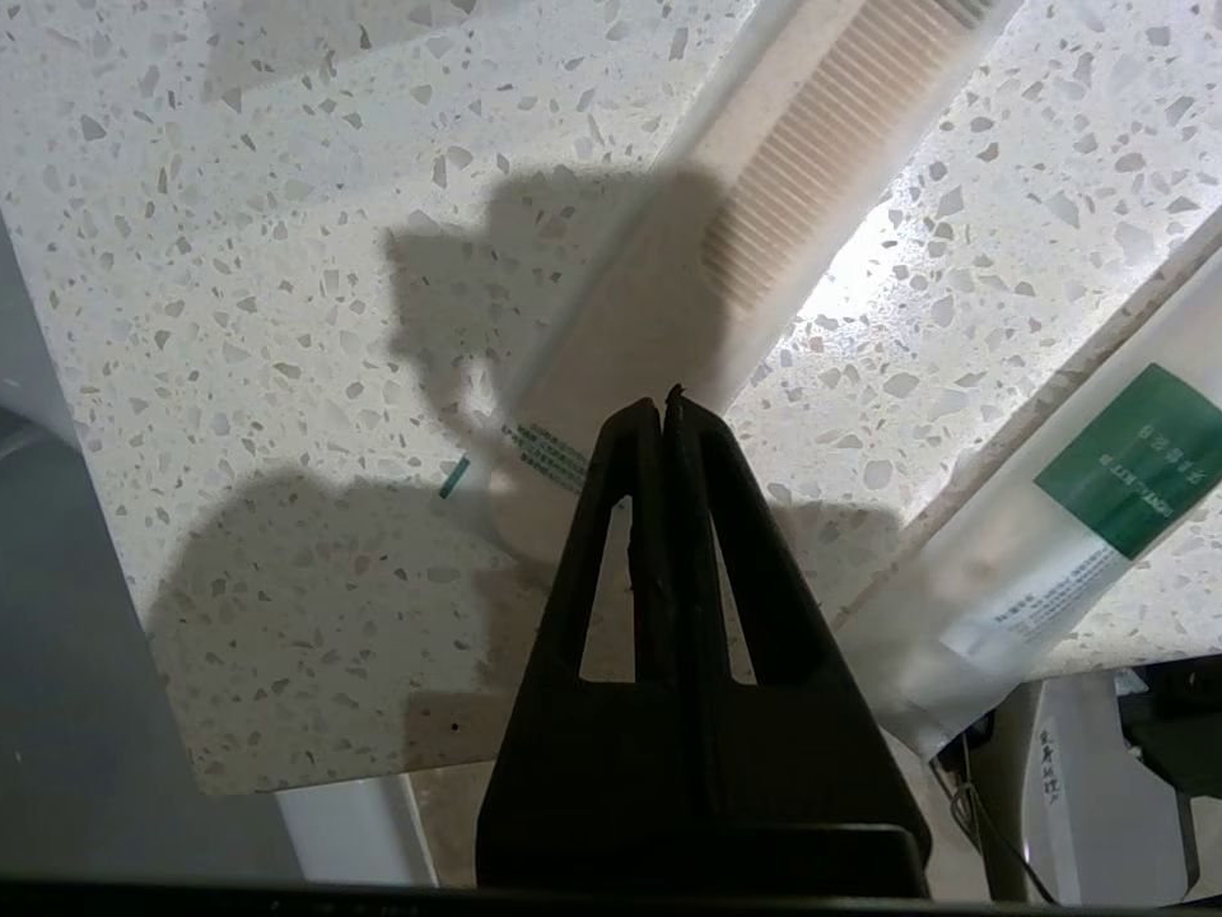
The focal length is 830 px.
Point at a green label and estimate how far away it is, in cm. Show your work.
Position in the image: (1161, 443)
Opposite edges: (1083, 522), (1206, 400)
Size in the image = sqrt((1206 - 1083)^2 + (522 - 400)^2) = 173 px
Actual size ≈ 2.7 cm
Depth = focal length * actual size / size in the image = 830 * 2.7 / 173 = 13.0 cm
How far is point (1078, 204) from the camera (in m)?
0.145
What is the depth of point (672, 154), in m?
0.152
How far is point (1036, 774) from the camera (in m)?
0.746
